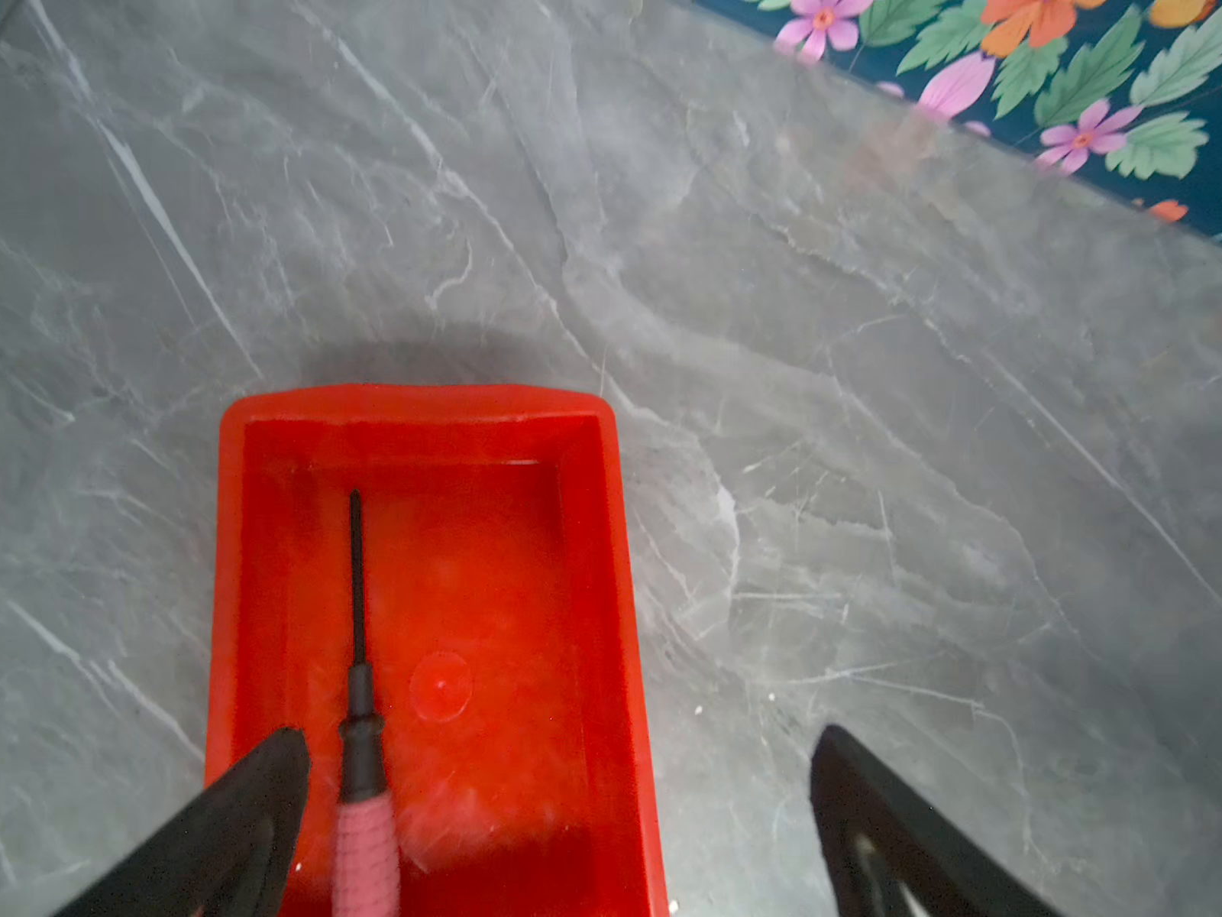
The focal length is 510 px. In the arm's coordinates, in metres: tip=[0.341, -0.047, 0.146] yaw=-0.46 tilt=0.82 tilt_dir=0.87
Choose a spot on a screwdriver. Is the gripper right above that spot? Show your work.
Screwdriver: pixel (365, 867)
Going straight down, the gripper lands at: (493, 689)
Error right in the picture: about -0.043 m
Error up in the picture: about -0.049 m
Picture right, in the arm's axes = (cos(yaw), sin(yaw)) = (cos(-0.46), sin(-0.46)) = (0.896, -0.444)
Picture up, in the arm's axes = (-sin(yaw), cos(yaw)) = (0.444, 0.896)
Move = error right * picture right + error up * picture up = -0.043 * (0.896, -0.444) + (-0.049) * (0.444, 0.896) = (-0.060, -0.025) m
Target = tip + move = (0.341, -0.047) + (-0.060, -0.025) = (0.281, -0.072) m
Length of the move = sqrt((-0.060)^2 + (-0.025)^2) = 0.065 m
Lined up (within 0.02 m)? 0.065 >= 0.02, so no
